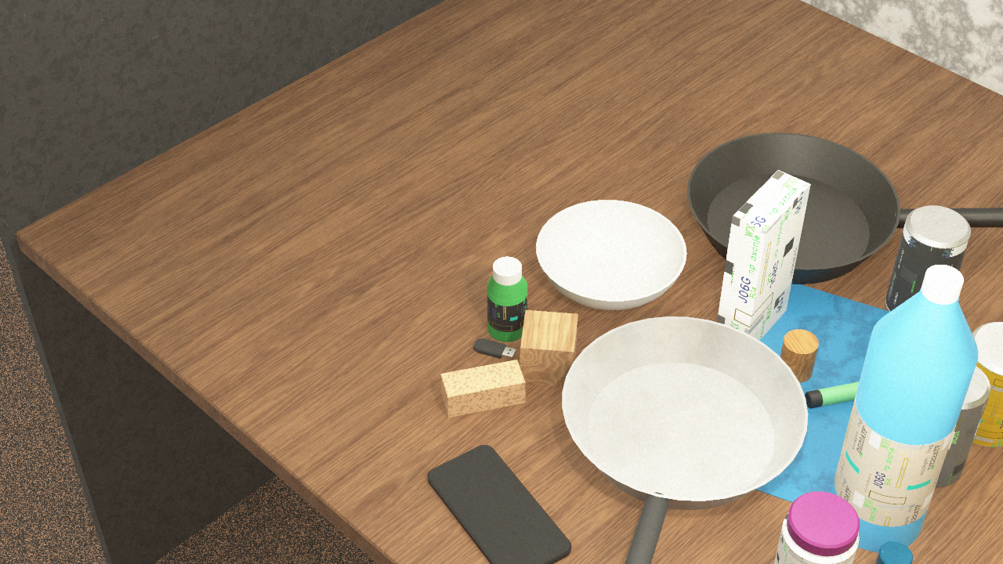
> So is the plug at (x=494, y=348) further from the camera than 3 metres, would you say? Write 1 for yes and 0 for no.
0
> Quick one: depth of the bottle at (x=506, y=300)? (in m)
1.48
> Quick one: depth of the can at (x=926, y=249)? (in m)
1.46
